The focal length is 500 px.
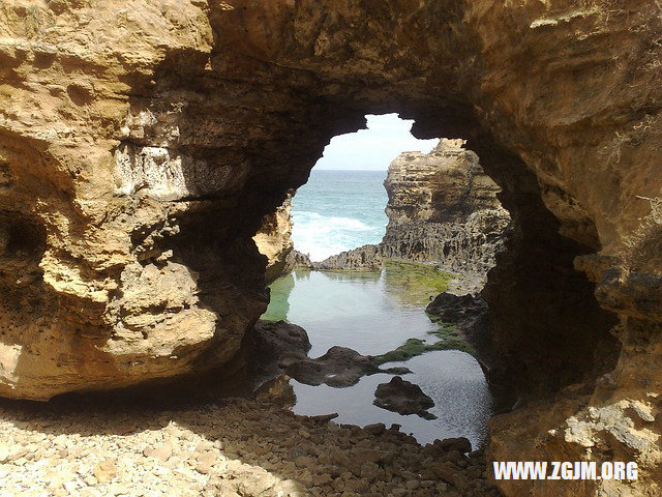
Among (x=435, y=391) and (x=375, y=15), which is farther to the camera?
(x=435, y=391)

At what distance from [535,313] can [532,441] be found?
4.90 m

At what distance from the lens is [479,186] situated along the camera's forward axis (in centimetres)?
2670

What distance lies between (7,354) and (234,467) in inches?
130

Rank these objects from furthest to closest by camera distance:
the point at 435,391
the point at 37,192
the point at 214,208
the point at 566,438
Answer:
the point at 435,391, the point at 214,208, the point at 37,192, the point at 566,438

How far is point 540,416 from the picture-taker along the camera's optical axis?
5035 mm

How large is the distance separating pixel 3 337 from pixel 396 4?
6433 millimetres

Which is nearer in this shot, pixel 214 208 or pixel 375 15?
pixel 375 15

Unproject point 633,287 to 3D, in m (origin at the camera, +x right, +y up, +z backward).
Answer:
(2.23, -0.29, -3.71)

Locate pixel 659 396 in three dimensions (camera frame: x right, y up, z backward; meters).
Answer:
(2.27, -1.02, -3.47)

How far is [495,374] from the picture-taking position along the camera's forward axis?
10.1 m

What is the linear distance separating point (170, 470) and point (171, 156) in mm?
3875

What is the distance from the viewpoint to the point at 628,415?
3.55 metres

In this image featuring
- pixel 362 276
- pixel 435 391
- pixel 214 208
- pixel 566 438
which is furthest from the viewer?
pixel 362 276

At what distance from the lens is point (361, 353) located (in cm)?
1180

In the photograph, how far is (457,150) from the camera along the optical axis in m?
29.4

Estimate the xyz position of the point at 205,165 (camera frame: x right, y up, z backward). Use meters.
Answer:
(-1.77, 1.18, -7.11)

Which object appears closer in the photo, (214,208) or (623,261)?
(623,261)

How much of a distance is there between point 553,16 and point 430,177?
2487 centimetres

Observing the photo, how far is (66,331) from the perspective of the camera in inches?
248

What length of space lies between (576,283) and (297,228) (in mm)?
44869

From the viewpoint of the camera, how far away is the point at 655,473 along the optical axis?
333 centimetres

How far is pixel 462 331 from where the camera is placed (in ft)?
44.1
